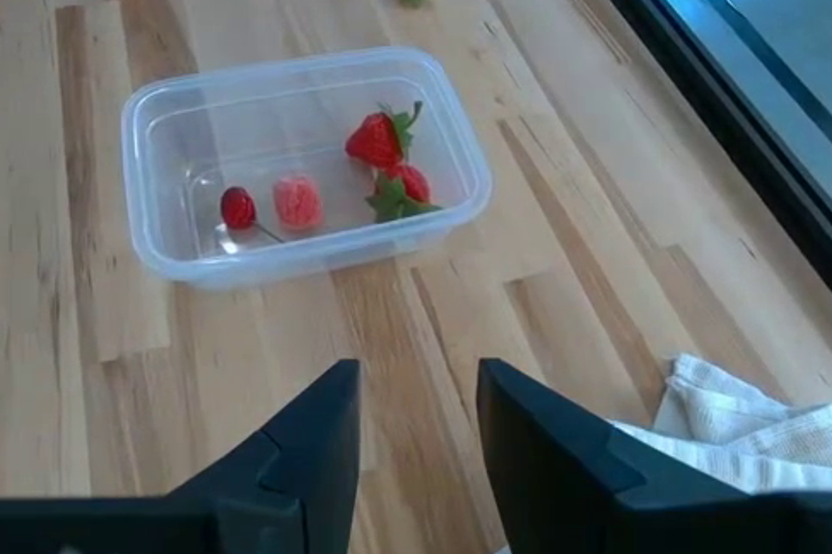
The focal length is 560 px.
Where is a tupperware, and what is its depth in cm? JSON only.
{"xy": [304, 163], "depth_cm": 33.8}
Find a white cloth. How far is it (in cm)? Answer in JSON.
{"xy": [774, 440], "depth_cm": 25.8}
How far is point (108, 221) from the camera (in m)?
0.309
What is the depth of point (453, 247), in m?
0.319
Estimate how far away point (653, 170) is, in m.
0.358
